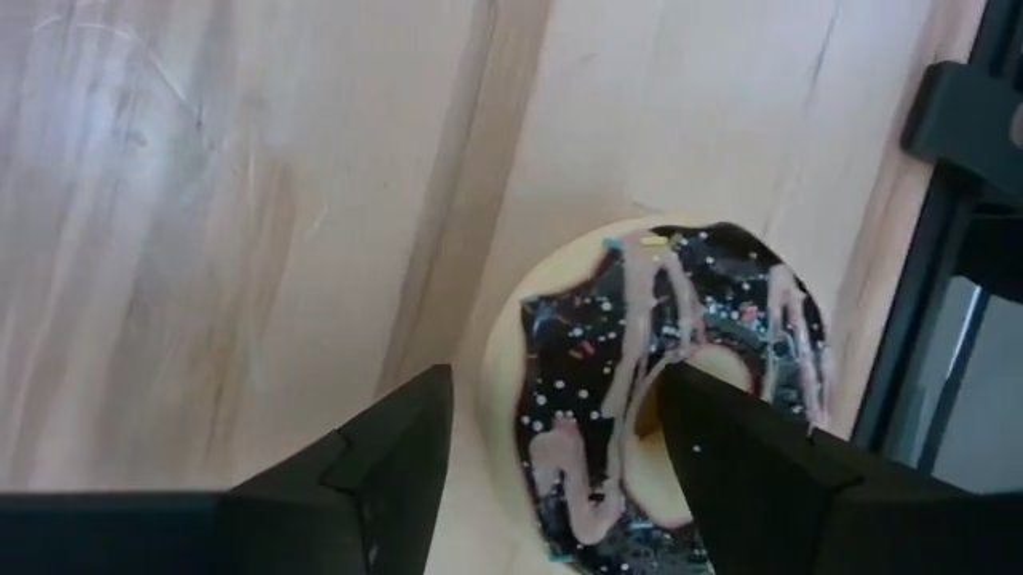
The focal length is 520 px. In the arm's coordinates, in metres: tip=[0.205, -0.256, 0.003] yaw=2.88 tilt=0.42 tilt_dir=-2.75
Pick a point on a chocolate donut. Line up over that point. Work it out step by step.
Chocolate donut: at (550, 463)
Going straight down, the gripper lands at: (563, 382)
Error right in the image ≈ -0.010 m
Error up in the image ≈ -0.010 m
Image right, in the arm's axes = (cos(yaw), sin(yaw)) = (cos(2.88), sin(2.88)) = (-0.966, 0.259)
Image up, in the arm's axes = (-sin(yaw), cos(yaw)) = (-0.259, -0.966)
Move = error right · image right + error up · image up = -0.010 · (-0.966, 0.259) + (-0.010) · (-0.259, -0.966) = (0.012, 0.007) m
Goal = tip + move = (0.205, -0.256) + (0.012, 0.007) = (0.217, -0.249) m
Distance to move = √(0.012² + 0.007²) = 0.014 m
Lined up to begin with (within 0.02 m)? 0.014 < 0.02, so yes
